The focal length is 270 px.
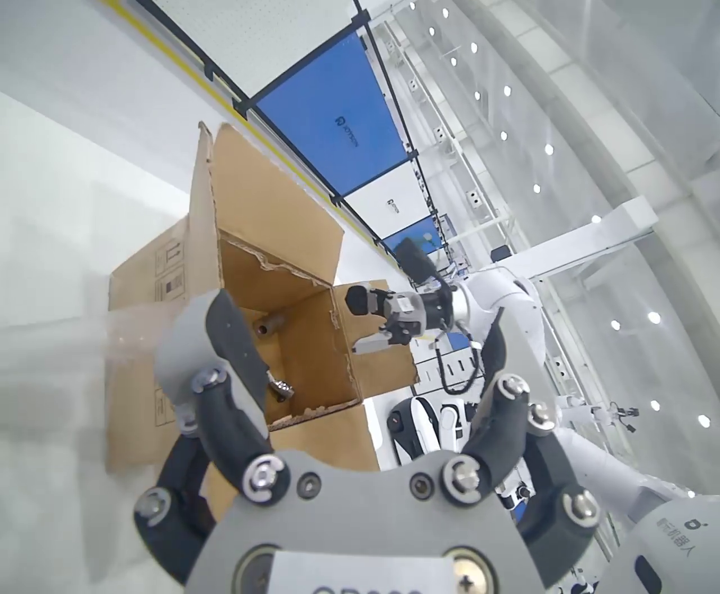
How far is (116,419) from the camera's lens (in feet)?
0.894

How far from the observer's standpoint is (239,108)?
2.050 metres

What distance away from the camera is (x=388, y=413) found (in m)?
2.448

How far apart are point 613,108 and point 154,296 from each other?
24.420 feet

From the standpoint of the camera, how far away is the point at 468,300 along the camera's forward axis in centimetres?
38.8

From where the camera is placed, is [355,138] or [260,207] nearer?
[260,207]

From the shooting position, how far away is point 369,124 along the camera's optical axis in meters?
2.541

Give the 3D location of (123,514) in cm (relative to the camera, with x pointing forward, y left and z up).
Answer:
(25.7, 25.7, -22.9)

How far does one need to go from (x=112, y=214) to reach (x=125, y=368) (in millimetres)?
233

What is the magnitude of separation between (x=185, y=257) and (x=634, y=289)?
311.35 inches

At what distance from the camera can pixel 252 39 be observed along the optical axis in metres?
1.690

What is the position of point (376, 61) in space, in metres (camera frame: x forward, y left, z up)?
(2.068, -0.065, 1.884)

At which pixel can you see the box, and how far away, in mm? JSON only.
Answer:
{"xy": [269, 224], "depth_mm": 381}

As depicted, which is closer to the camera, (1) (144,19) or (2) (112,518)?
(2) (112,518)

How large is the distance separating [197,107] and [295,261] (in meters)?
1.919

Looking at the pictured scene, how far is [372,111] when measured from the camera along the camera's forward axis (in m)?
2.426

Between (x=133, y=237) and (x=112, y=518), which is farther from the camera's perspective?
(x=133, y=237)

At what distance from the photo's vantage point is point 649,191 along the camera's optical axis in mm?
4542
